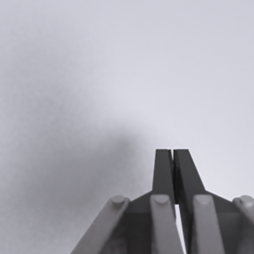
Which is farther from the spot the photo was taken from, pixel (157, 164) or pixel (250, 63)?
Probably pixel (250, 63).

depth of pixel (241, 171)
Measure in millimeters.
The depth is 230mm.

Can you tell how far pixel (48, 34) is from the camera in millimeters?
I'd say 243mm.

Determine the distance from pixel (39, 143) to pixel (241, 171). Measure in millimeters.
approx 173mm

